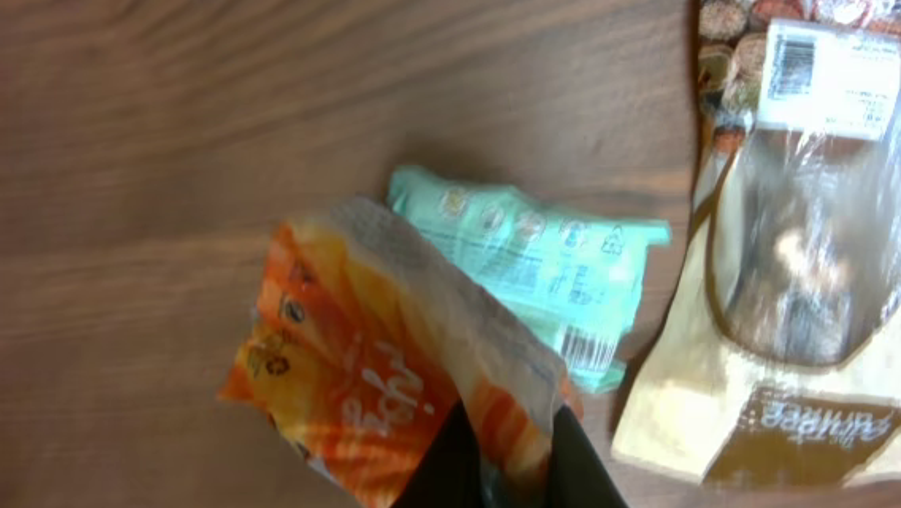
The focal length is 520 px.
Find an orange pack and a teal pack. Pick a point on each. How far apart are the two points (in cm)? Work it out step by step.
Orange pack: pixel (383, 340), depth ≈ 9.8 cm
Teal pack: pixel (555, 257), depth ≈ 21.2 cm
Offset across the image ≈ 4.5 cm
Depth offset = 21.2 - 9.8 = 11.4 cm
Distance = sqrt(offset across the image^2 + depth offset^2) = sqrt(4.5^2 + 11.4^2) = 12.3 cm
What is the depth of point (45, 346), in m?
0.244
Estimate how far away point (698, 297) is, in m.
0.230
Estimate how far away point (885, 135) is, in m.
0.195
